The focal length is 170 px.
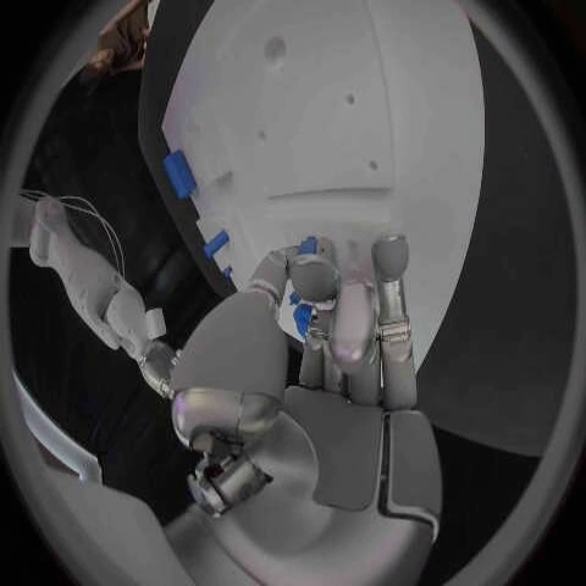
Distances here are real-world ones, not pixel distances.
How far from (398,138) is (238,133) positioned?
13.1cm

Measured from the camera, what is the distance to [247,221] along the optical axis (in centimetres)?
19.1

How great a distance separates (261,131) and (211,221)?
168mm

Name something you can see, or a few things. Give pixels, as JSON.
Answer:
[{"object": "board", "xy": [366, 110]}]

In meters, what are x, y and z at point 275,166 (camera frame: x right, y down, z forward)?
(-0.017, -0.083, 0.120)

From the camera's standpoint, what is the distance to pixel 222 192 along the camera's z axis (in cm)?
18.6

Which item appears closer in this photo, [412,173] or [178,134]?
[412,173]

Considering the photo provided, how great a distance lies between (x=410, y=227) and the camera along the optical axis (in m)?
0.093

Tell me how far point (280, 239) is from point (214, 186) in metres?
0.119

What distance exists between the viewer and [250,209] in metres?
0.175

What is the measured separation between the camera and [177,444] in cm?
65.8

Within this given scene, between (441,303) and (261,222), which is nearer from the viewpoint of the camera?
(441,303)

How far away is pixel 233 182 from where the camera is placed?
0.164 meters

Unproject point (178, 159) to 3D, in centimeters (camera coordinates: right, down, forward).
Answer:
(-17.6, -16.2, 18.1)

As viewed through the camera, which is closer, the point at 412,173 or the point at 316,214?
the point at 412,173

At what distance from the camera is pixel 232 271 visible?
287 mm

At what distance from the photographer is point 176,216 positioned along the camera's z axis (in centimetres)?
34.2

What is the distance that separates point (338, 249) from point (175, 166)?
250mm
